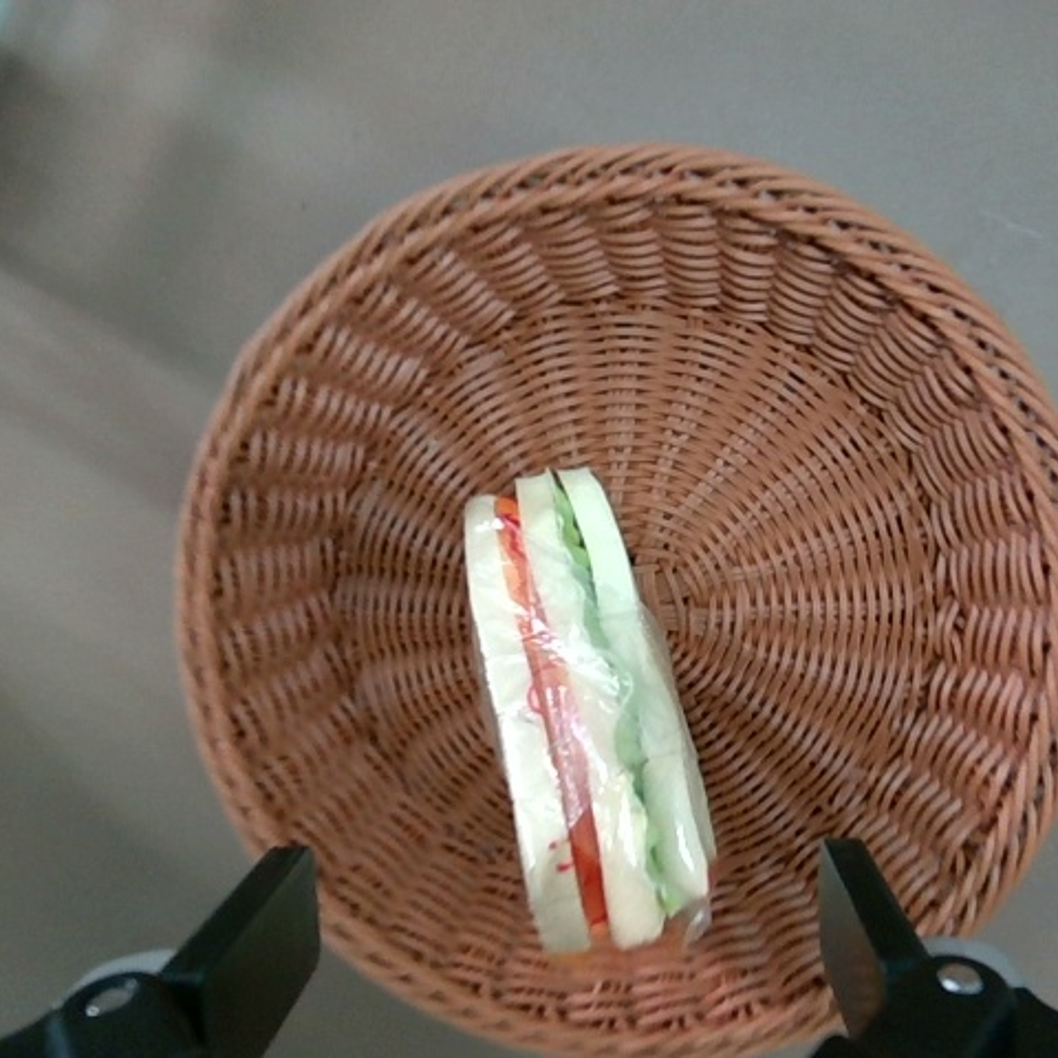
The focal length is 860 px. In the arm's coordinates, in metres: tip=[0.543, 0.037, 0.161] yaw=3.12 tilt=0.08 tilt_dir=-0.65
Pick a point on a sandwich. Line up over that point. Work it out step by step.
Sandwich: pixel (587, 706)
Spot straight below the gripper: (596, 705)
Offset right in the picture ≈ -0.003 m
Offset up in the picture ≈ -0.001 m
Picture right, in the arm's axes = (cos(yaw), sin(yaw)) = (cos(3.12), sin(3.12)) = (-1.000, 0.022)
Picture up, in the arm's axes = (-sin(yaw), cos(yaw)) = (-0.022, -1.000)
Move = offset right × picture right + offset up × picture up = -0.003 × (-1.000, 0.022) + (-0.001) × (-0.022, -1.000) = (0.003, 0.001) m
Goal = tip + move = (0.543, 0.037) + (0.003, 0.001) = (0.546, 0.038) m
Length of the move = √(0.003² + 0.001²) = 0.003 m
Lined up to begin with (within 0.02 m)? 0.003 < 0.02, so yes
